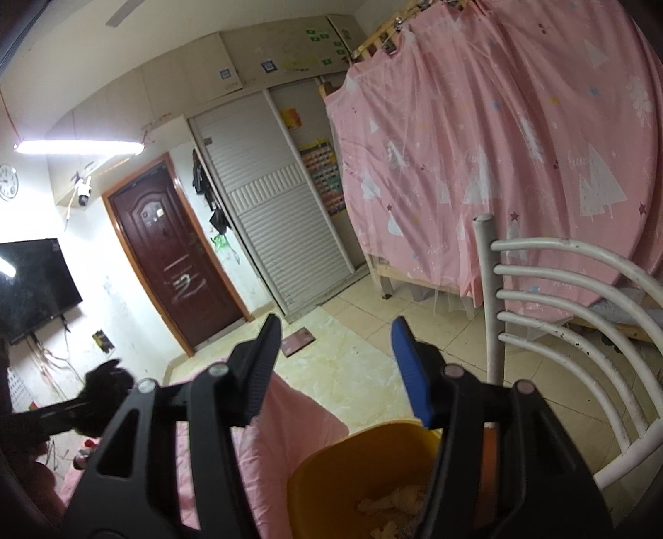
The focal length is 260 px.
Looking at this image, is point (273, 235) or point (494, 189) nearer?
point (494, 189)

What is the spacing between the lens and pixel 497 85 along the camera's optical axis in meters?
0.601

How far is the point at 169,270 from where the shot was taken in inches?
91.52

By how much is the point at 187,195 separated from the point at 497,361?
274.3 centimetres

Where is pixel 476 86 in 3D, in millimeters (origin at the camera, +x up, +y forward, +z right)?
(652, 673, 522)

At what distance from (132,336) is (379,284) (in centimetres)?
239.2

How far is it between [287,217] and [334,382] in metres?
1.376

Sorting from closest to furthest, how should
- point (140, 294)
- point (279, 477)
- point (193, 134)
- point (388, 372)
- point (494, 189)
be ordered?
point (279, 477), point (494, 189), point (388, 372), point (193, 134), point (140, 294)

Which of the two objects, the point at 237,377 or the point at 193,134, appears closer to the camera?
the point at 237,377

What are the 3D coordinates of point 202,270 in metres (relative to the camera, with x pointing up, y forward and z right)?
(-0.102, 2.501, -1.452)

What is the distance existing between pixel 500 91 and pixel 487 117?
12.6 centimetres

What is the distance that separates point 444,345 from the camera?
47.13 inches

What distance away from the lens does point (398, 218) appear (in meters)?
1.329

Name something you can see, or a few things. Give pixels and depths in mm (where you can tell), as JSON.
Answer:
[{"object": "white slatted chair", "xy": [560, 311]}, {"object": "yellow bin", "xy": [365, 469], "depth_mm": 312}]

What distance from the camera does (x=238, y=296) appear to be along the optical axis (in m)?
2.578

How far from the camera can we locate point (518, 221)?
0.756 m

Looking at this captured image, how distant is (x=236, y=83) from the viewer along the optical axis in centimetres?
171.4

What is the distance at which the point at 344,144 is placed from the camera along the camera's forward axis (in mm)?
1547
